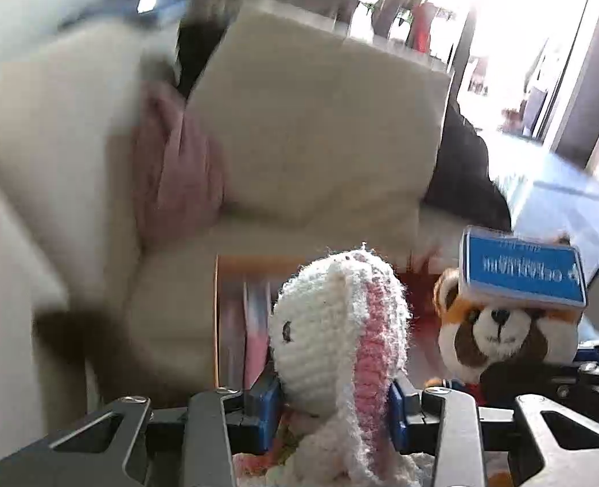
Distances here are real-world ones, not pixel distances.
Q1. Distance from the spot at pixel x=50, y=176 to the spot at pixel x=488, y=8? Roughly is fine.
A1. about 294 centimeters

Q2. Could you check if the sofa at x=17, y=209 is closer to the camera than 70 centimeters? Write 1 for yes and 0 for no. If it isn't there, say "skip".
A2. 1

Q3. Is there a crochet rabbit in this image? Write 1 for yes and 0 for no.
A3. 1

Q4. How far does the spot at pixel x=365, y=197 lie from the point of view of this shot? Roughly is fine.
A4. about 61 centimeters

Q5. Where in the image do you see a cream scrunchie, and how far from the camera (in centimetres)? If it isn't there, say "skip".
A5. skip

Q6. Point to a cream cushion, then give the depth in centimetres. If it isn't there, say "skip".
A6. x=321, y=117, 63 centimeters

